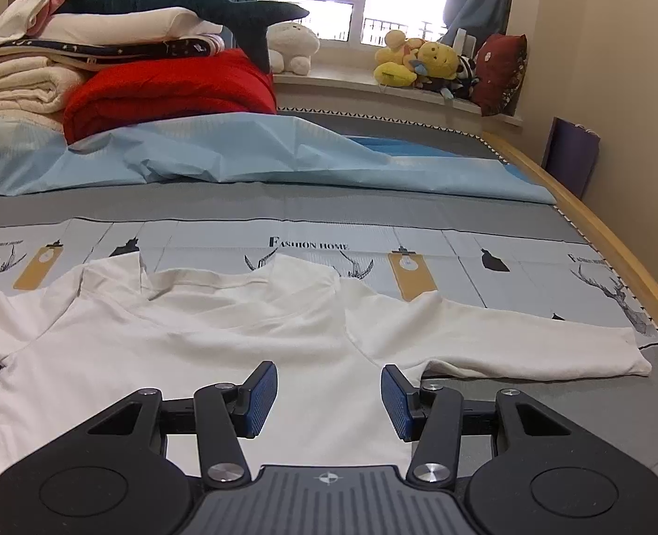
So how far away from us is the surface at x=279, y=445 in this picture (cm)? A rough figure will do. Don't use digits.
Twenty-nine centimetres.

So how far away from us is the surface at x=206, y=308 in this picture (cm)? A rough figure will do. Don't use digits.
Forty-three centimetres.

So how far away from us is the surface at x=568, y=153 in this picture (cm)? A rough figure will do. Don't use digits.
One hundred five centimetres.

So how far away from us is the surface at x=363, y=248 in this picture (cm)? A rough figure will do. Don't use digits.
Fifty-seven centimetres.

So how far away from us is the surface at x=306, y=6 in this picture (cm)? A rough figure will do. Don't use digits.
One hundred sixty-nine centimetres.

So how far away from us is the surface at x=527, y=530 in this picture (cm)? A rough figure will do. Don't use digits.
Four centimetres.

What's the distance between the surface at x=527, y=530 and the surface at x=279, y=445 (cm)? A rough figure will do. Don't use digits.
Twenty-nine centimetres.

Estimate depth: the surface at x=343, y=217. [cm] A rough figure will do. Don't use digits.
Sixty-four centimetres.

